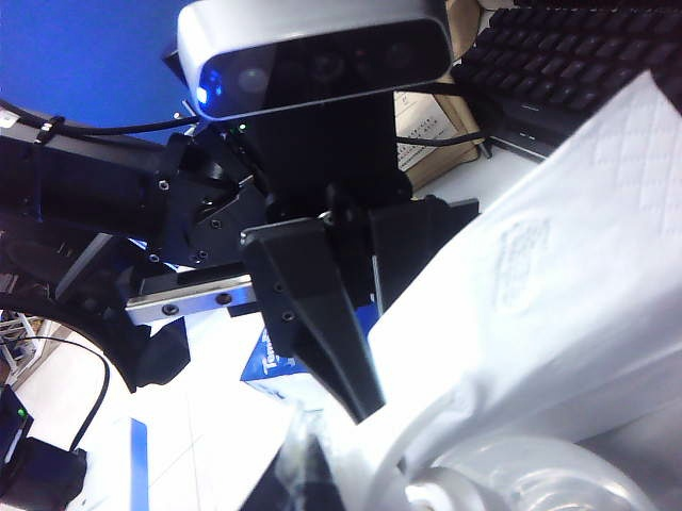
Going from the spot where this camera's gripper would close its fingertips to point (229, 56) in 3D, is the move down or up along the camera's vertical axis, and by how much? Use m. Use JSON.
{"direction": "up", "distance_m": 0.086}

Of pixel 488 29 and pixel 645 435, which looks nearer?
pixel 645 435

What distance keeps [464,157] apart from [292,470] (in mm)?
349

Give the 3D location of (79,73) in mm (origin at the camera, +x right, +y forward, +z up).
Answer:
(-294, 535, 198)

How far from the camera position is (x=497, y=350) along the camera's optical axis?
11.7cm

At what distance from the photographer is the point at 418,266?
0.162 metres

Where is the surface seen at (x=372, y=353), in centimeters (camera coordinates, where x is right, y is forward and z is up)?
(0.7, 14.4, -3.0)

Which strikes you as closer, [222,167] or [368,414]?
[368,414]

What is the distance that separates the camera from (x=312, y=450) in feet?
0.291

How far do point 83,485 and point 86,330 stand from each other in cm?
74.7

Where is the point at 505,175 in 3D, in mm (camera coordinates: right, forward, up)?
(118, 361, 59)

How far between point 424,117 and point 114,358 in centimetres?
106.0

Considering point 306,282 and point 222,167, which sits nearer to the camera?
point 306,282

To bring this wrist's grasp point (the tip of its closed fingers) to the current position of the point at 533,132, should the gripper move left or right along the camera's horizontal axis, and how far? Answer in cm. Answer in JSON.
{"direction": "right", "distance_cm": 13.3}

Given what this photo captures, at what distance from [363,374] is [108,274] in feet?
3.307

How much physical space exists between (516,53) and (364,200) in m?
0.263

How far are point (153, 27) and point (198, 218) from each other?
0.396 metres

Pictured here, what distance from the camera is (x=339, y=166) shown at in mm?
174

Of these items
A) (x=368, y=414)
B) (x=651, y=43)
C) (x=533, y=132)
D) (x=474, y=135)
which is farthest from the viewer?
(x=474, y=135)

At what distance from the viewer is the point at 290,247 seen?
0.159 meters

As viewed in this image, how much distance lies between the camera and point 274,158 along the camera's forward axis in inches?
6.61

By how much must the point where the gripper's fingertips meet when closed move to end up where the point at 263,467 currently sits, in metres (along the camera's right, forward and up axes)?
(-0.051, 0.252, -0.116)

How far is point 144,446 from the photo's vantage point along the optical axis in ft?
1.546

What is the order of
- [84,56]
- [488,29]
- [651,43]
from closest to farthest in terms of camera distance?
1. [651,43]
2. [488,29]
3. [84,56]

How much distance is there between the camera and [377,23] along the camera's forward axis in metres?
0.122

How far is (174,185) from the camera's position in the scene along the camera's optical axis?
0.238 meters

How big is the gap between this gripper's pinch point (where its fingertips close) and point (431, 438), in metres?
0.036
